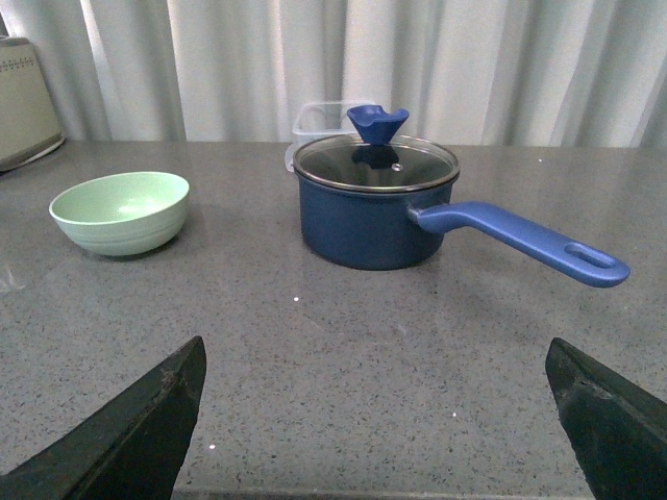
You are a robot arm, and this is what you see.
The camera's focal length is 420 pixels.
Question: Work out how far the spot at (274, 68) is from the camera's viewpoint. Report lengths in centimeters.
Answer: 74.4 centimeters

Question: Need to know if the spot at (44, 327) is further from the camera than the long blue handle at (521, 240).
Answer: yes

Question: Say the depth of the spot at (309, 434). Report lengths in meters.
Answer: 0.258 meters

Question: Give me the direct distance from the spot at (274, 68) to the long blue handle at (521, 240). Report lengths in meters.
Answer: 0.616 meters

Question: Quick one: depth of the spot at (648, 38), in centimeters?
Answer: 70.3 centimeters

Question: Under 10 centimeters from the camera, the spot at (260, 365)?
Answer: no

